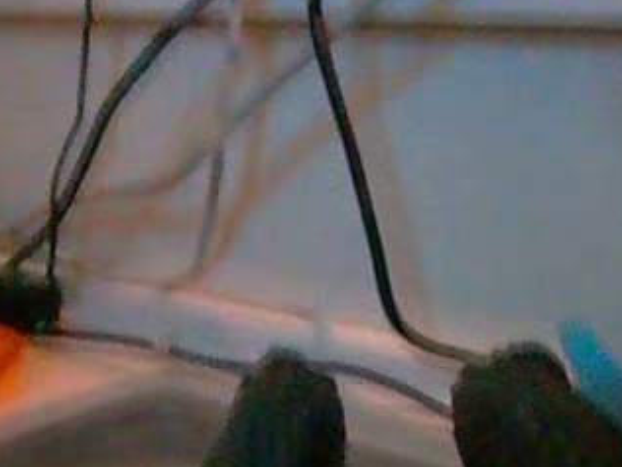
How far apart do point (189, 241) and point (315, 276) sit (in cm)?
8.5

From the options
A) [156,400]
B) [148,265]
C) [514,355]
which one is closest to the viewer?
[514,355]

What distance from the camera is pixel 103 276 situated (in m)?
0.51

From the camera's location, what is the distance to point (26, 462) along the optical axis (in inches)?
12.62

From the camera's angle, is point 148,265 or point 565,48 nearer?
point 565,48

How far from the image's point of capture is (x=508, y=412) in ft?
0.28

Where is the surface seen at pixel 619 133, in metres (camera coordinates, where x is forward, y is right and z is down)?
(0.336, 0.131, -0.043)

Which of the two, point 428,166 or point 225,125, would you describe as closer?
point 428,166

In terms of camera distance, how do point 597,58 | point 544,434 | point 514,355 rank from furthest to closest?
point 597,58 → point 514,355 → point 544,434

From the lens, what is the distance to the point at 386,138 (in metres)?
0.39

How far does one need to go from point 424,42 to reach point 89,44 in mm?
205

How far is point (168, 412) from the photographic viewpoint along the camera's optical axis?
14.88 inches

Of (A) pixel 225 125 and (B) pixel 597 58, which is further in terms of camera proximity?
(A) pixel 225 125

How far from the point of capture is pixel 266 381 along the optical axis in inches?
3.75

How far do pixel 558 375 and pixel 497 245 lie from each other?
28.1 centimetres

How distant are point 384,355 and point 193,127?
16.6cm

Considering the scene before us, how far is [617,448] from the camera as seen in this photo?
0.07 m

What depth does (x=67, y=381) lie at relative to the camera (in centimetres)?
41.1

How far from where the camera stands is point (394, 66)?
1.269ft

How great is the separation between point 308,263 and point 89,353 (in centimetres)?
13.8

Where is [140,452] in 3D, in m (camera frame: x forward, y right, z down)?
(0.339, -0.074, 0.094)

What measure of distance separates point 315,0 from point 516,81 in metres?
0.10

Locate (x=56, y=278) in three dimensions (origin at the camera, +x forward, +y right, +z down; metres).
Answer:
(0.509, -0.161, 0.029)
